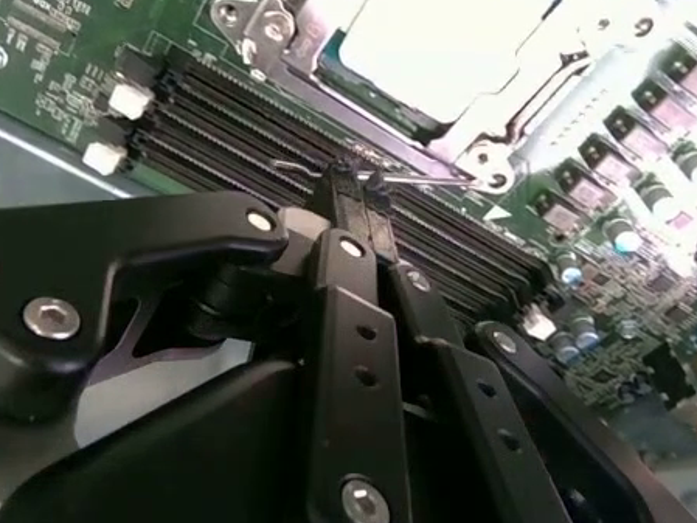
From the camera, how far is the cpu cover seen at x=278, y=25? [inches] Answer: 6.2 in.
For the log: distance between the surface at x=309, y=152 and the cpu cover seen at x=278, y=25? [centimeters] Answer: 4.0 cm.
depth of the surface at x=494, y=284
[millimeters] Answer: 217 mm.
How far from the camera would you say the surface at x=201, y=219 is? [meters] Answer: 0.102 m.
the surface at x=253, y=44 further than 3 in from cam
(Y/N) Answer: Y.
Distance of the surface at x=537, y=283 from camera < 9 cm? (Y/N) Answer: N.
